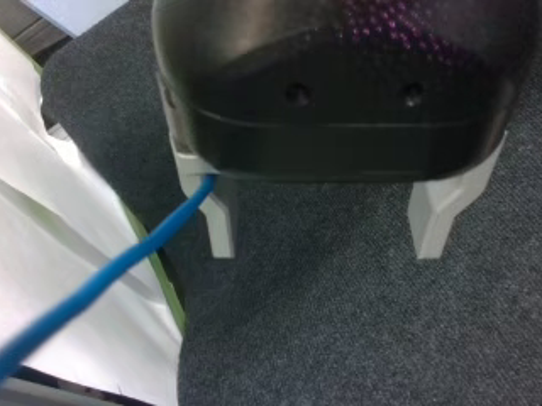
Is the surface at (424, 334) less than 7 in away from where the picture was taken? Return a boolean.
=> false
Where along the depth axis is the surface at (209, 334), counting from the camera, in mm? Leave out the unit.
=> 600
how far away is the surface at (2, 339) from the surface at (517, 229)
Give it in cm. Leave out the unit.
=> 42.5
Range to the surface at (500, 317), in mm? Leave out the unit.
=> 432
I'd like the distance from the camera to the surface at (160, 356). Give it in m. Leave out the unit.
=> 0.548
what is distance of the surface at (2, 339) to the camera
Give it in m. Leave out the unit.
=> 0.330
